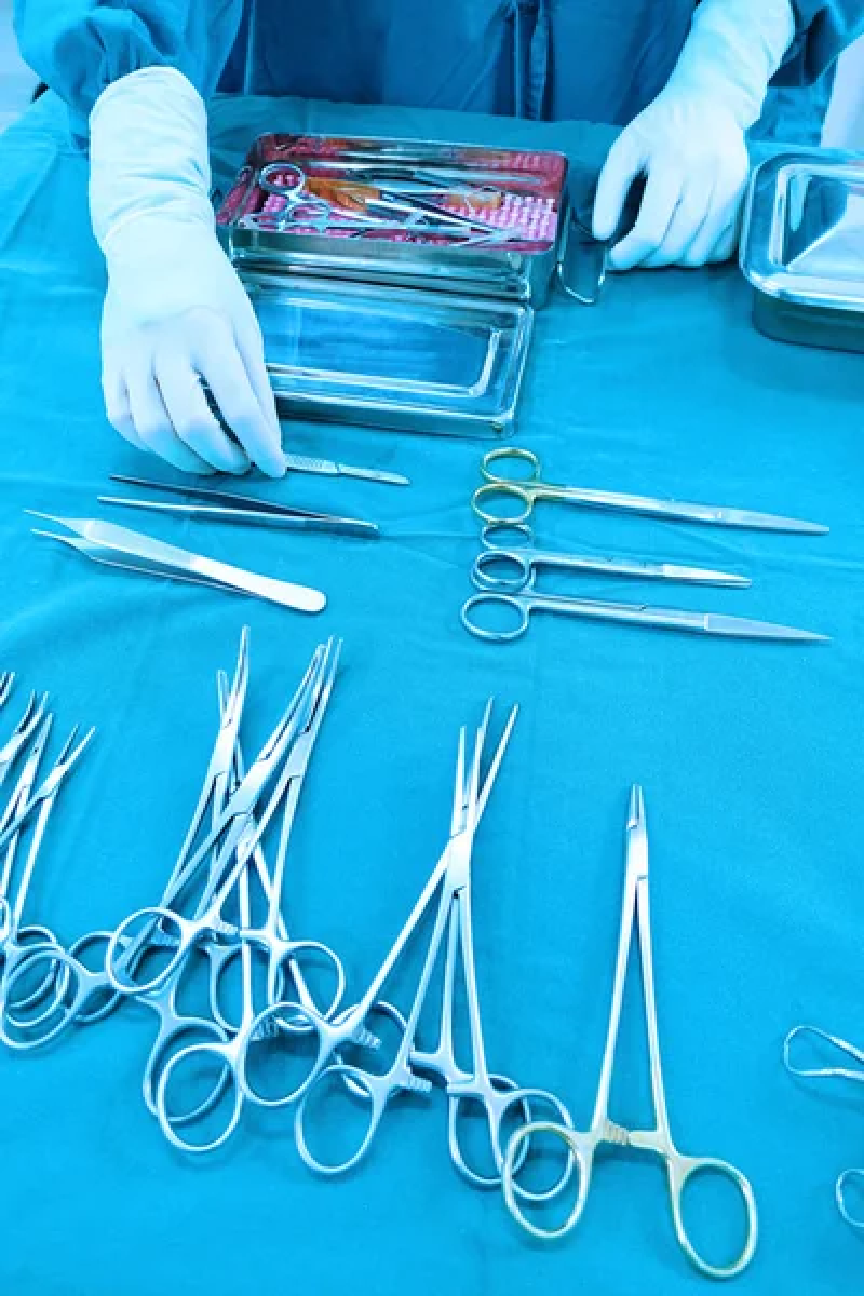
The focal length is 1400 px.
Tell me the distance from the viewpoint to the metal tray lid located at <392, 355>. Answer in millimetres.
Answer: around 650 mm
How much distance lies between the tweezers located at <173, 562> and the curved surgical scissor located at <525, 560>, point to point, in millimetres?
Answer: around 143 mm
Tell me how long the small forceps located at <612, 1128> is, end to end. Answer in millimetres.
Answer: around 151 mm
